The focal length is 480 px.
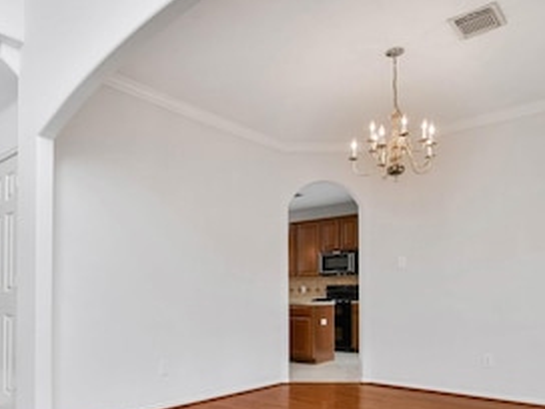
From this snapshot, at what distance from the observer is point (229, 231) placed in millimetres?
4793

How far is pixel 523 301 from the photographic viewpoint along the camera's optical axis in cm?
470

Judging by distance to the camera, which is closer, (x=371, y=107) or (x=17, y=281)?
(x=17, y=281)

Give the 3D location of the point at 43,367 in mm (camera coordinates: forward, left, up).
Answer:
(2854, 1509, -1068)

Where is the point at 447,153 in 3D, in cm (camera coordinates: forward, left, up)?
(533, -168, 44)

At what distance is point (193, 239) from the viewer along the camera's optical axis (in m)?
4.37

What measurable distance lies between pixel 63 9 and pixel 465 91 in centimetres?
326

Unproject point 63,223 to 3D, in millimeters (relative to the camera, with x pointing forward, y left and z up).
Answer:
(3389, 1554, -150)

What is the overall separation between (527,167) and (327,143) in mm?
1931

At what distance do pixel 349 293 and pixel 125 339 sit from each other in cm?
563

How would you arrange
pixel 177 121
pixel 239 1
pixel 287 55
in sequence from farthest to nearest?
pixel 177 121 > pixel 287 55 > pixel 239 1

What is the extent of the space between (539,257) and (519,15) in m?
2.23

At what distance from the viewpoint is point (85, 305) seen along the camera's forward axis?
3399mm

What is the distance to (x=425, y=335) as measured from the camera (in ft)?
16.8

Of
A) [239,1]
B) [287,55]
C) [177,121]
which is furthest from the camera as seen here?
[177,121]

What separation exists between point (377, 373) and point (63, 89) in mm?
4210

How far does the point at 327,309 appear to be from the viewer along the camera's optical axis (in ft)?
22.9

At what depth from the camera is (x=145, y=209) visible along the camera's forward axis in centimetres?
398

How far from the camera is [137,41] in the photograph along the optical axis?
2.64 meters

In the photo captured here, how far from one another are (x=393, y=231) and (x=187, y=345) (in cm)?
260

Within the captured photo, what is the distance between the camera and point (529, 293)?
4687 millimetres

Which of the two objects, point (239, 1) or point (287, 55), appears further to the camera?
point (287, 55)
